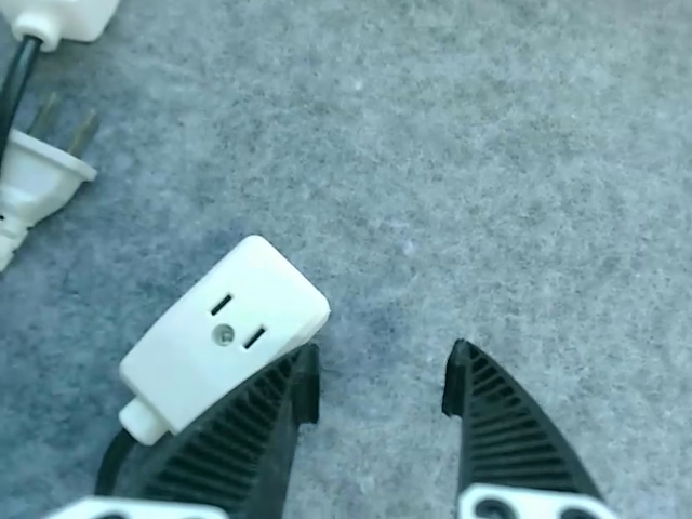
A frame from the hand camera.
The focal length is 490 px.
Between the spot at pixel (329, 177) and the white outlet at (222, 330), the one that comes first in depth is the white outlet at (222, 330).
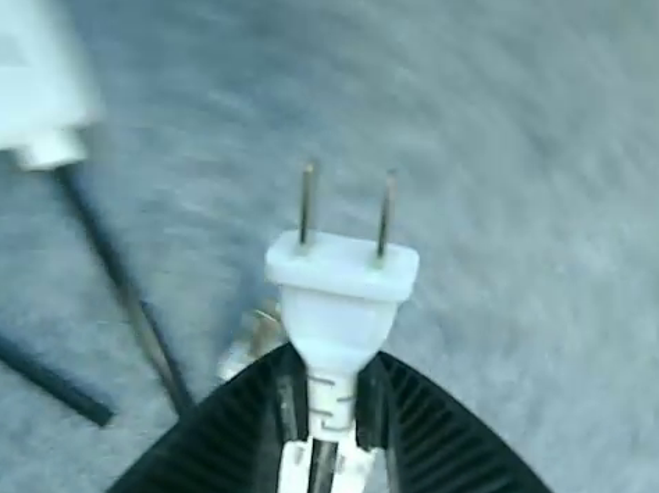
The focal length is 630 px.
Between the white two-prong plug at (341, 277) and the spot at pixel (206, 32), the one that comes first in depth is the white two-prong plug at (341, 277).
